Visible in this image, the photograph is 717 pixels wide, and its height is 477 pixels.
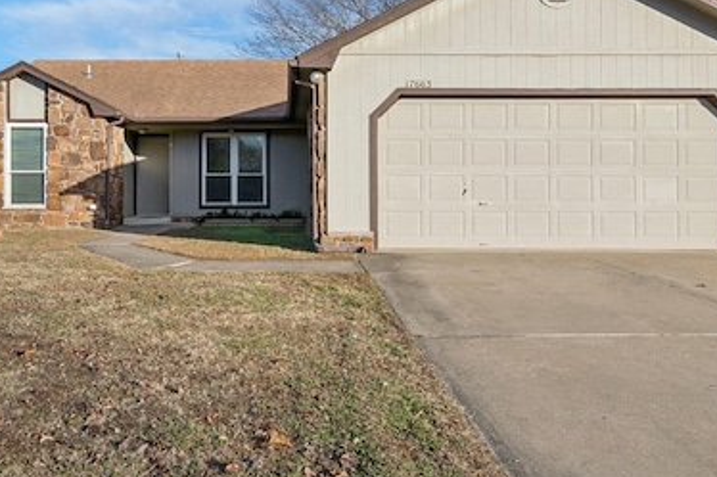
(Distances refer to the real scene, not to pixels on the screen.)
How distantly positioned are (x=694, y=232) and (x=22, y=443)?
34.9 feet

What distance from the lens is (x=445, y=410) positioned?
4.18 meters

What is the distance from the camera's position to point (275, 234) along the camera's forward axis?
43.2ft

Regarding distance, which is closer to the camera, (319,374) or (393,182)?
(319,374)

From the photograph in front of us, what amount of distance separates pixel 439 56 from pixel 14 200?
32.8 ft

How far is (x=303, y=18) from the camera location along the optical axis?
27716mm

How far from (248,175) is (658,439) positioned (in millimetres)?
13901

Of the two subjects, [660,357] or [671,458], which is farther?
[660,357]

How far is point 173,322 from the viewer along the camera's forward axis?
5.85 meters

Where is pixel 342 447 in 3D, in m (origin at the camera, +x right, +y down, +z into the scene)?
(-0.10, 1.06, 3.55)

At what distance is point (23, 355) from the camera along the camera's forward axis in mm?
4842

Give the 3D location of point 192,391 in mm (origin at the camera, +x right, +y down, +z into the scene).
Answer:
(-1057, 964, 4219)

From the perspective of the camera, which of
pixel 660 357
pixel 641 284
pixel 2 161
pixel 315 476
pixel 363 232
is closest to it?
pixel 315 476

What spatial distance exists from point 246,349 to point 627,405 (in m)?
2.61

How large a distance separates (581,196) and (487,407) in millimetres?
7510

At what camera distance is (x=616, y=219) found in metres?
11.2

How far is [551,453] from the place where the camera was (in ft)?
12.2

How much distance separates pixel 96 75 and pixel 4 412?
1717 centimetres

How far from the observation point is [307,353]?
16.8 ft

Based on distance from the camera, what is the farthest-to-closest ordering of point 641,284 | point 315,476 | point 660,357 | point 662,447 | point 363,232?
point 363,232 → point 641,284 → point 660,357 → point 662,447 → point 315,476

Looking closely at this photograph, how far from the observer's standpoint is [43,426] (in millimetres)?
3627

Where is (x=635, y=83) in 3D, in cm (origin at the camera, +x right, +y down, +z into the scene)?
(436, -250, 1096)
